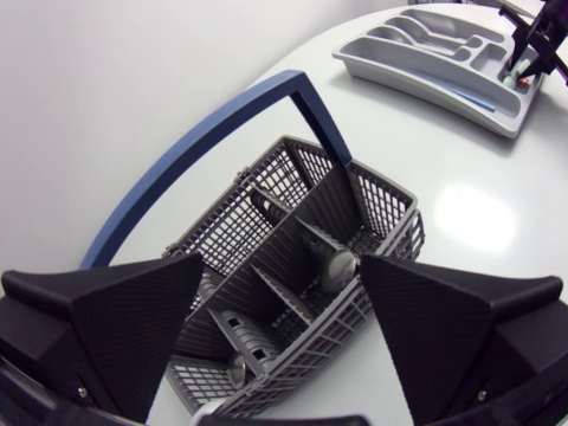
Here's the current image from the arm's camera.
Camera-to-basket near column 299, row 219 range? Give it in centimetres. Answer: 20.6 centimetres
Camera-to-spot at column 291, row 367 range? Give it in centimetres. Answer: 15.9 centimetres
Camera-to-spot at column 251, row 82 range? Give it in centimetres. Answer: 63.5 centimetres
